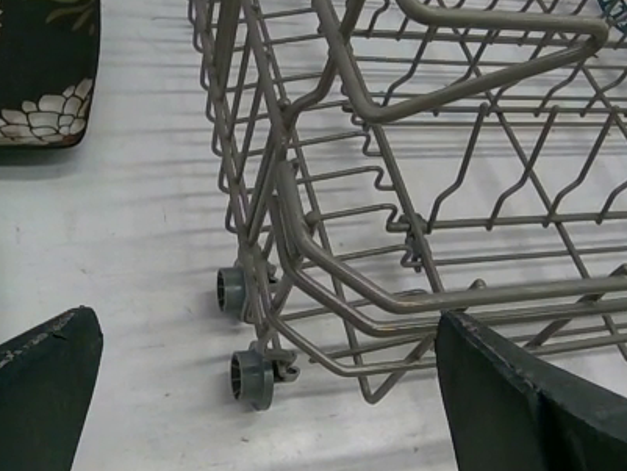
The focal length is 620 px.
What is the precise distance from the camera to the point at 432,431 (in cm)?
34.4

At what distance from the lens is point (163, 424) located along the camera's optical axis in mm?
310

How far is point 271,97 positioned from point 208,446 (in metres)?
0.180

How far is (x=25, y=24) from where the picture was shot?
44.4cm

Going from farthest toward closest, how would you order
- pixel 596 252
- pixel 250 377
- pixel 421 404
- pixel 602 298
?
pixel 596 252, pixel 421 404, pixel 250 377, pixel 602 298

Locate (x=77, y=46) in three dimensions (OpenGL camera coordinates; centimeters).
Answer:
(-17.0, 13.6, -43.7)

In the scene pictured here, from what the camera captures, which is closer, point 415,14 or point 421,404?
point 415,14

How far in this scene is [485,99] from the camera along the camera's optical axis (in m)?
0.506

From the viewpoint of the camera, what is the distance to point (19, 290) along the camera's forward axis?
33.5 centimetres

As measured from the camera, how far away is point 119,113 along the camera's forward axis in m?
0.429

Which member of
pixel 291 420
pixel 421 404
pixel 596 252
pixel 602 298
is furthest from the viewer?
pixel 596 252

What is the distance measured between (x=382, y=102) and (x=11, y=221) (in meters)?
0.277

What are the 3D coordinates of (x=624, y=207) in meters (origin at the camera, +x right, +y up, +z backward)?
(0.237, 0.021, -0.476)

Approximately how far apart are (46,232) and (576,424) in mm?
343

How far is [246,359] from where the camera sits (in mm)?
309

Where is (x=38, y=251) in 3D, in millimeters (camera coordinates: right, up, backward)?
(-161, -9, -352)

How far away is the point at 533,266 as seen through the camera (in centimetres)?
42.7

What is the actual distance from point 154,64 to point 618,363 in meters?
0.389

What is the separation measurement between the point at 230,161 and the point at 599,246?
0.929 feet

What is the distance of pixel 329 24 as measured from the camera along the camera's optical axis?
0.201 meters

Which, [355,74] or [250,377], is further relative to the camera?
[250,377]

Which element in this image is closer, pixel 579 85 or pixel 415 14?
pixel 415 14
